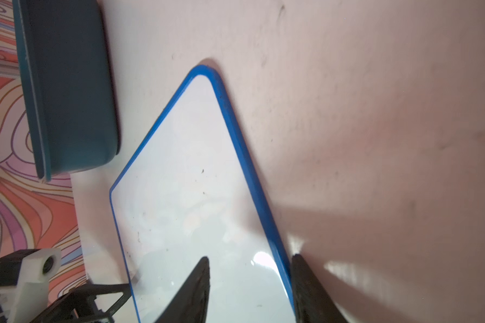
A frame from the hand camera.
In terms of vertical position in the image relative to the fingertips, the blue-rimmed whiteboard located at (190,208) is further up.
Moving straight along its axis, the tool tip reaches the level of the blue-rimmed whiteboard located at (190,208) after 5.8 cm.
